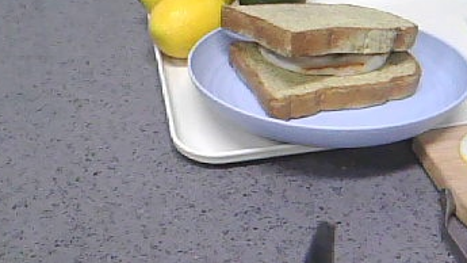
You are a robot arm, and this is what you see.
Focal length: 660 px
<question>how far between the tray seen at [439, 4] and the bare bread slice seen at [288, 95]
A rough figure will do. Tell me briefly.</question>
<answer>Just about 297 mm.</answer>
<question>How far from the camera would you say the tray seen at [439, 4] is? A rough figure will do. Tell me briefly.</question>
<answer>Roughly 709 mm from the viewpoint.</answer>
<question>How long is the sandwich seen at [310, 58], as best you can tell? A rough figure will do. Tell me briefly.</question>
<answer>About 150 mm, I think.</answer>
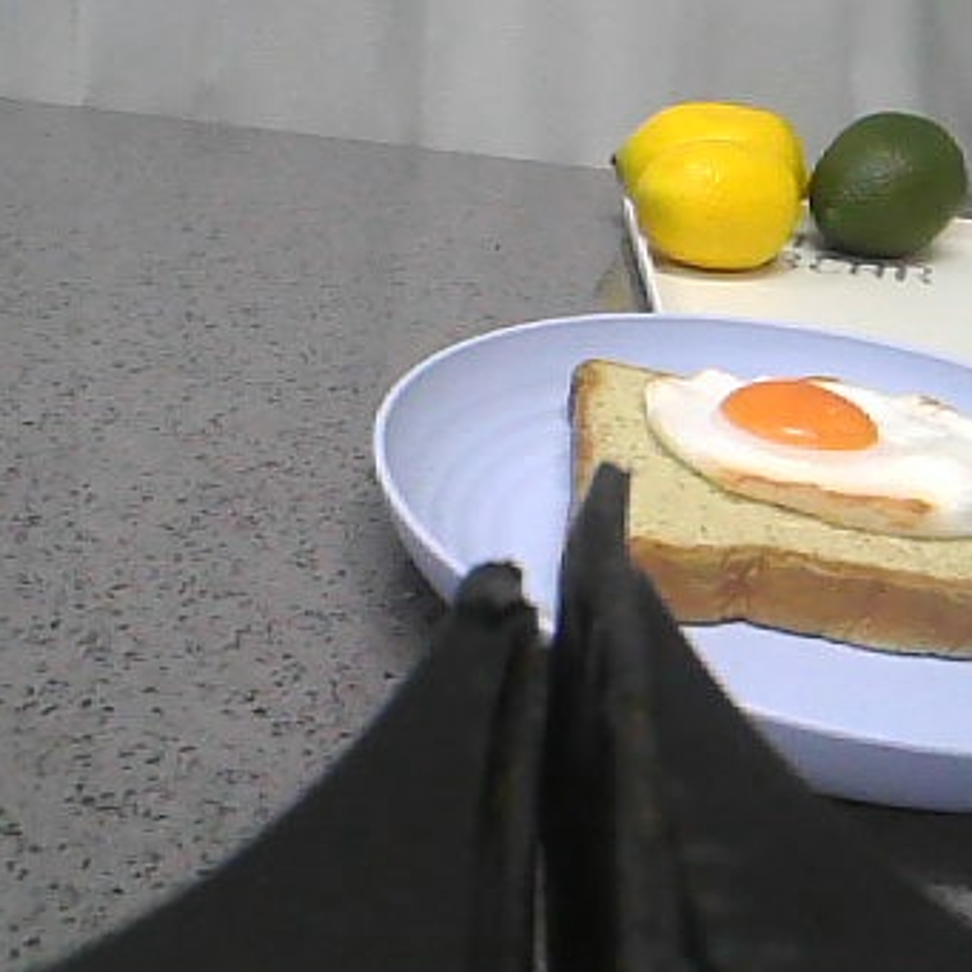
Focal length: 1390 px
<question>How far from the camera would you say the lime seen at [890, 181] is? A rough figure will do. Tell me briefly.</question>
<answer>Roughly 630 mm from the viewpoint.</answer>
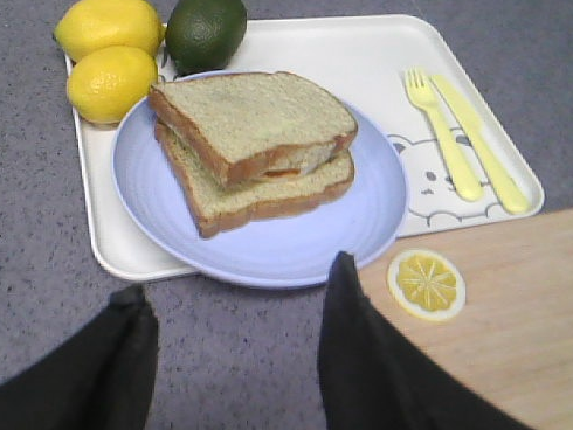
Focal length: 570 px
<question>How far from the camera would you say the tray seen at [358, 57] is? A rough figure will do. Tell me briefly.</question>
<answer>Roughly 581 mm from the viewpoint.</answer>
